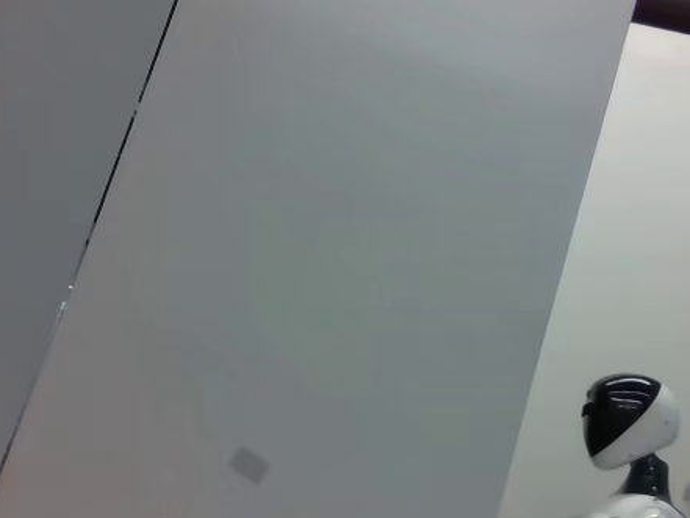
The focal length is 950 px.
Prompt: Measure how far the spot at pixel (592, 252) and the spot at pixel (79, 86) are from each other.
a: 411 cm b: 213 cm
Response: b

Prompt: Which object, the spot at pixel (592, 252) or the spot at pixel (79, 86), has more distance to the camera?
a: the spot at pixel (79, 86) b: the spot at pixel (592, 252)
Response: b

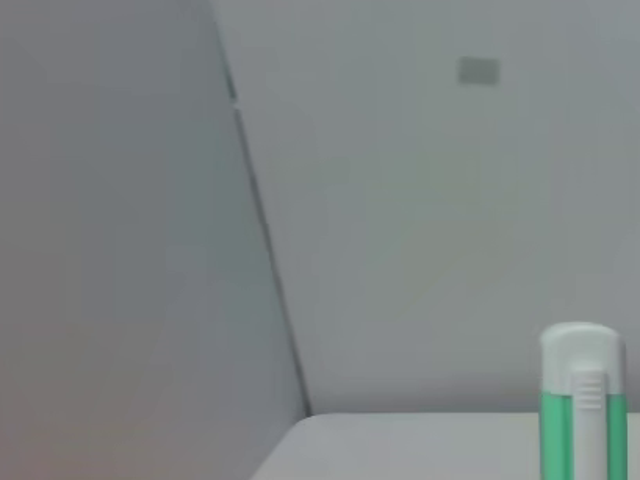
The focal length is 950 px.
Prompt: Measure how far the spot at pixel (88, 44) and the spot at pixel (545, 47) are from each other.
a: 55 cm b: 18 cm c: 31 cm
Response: c

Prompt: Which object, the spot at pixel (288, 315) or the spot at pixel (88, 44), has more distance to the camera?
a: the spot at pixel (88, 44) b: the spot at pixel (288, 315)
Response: b

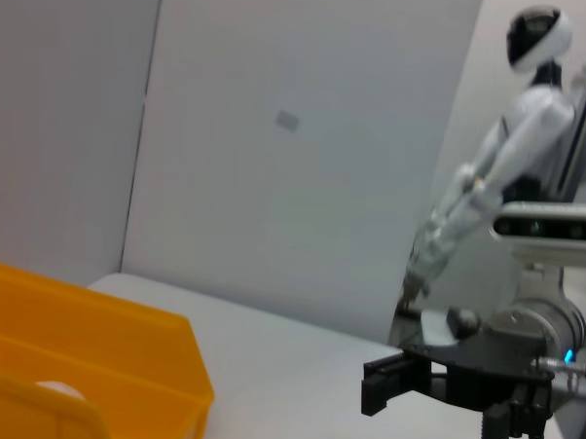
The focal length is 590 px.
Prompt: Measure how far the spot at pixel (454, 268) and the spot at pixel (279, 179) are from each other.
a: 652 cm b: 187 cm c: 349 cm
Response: b

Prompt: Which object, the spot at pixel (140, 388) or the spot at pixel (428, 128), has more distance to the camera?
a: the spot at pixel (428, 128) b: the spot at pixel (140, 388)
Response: a

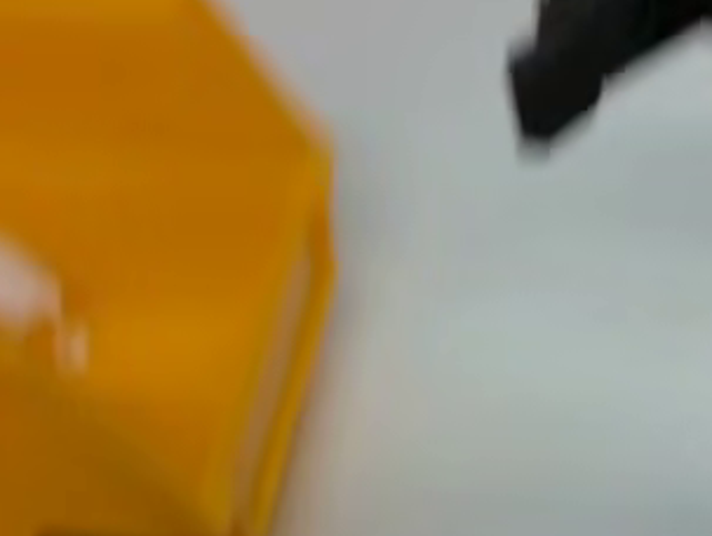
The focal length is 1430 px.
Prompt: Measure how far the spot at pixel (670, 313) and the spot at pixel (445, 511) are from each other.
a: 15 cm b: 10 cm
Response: b

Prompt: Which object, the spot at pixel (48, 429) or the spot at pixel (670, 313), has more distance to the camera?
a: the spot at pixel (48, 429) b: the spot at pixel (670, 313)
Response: b

